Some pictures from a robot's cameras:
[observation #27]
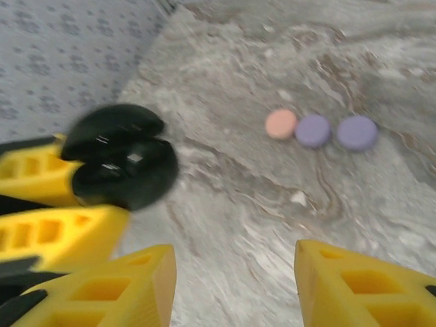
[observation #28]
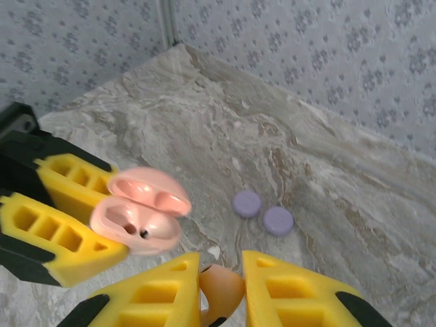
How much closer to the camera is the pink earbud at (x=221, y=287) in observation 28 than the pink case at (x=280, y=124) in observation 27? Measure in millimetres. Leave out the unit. 363
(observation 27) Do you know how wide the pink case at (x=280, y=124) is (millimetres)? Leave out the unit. 49
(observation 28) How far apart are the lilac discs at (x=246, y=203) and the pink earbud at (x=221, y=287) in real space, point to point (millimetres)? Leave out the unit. 368
